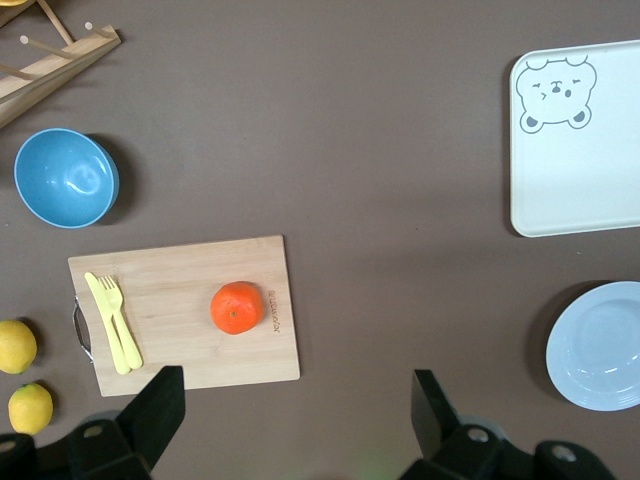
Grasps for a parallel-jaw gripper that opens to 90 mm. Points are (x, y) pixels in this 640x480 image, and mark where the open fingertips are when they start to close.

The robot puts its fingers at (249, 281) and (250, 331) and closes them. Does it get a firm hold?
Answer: Yes

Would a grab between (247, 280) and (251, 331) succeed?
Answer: Yes

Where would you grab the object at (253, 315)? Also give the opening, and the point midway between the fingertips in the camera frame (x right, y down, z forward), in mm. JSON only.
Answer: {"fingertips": [[211, 292], [265, 321]], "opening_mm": 90, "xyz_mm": [-125, 93, 573]}

